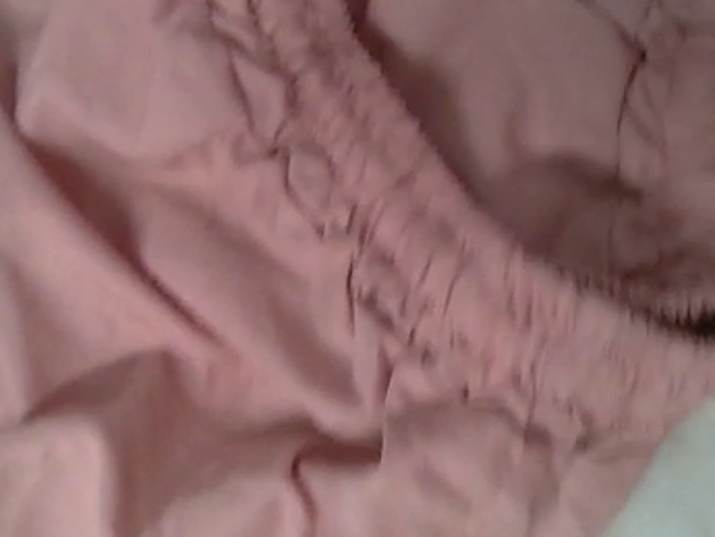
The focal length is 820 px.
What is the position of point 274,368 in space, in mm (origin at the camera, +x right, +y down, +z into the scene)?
(-23, 27, 232)

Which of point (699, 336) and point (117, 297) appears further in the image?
point (117, 297)

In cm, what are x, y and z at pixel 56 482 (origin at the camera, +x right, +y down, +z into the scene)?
(-8.7, 6.1, 23.9)

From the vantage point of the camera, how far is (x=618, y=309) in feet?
0.60

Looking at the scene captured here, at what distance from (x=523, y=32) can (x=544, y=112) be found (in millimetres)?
25

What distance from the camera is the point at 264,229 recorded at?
0.799 ft

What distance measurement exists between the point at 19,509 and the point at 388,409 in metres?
0.12

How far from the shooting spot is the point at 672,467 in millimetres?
228

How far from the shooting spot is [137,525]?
9.05 inches

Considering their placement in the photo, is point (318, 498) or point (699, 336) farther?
point (318, 498)

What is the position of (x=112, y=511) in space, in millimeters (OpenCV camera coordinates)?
(-68, 67, 231)

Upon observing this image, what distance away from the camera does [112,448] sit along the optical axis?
0.24 metres

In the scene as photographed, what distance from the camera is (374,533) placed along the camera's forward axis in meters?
0.20

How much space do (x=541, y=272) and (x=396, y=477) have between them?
59 mm

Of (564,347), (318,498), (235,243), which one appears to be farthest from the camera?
(235,243)

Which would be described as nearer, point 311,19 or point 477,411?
point 477,411

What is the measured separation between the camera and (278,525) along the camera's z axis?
0.22m

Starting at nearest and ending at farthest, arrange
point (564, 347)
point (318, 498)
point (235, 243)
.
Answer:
point (564, 347), point (318, 498), point (235, 243)

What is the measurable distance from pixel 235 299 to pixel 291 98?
0.201 feet

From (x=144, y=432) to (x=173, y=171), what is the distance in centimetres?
7.9

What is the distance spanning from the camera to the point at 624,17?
22.1 cm

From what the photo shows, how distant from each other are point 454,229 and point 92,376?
0.420ft

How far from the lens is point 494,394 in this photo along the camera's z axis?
0.20 metres
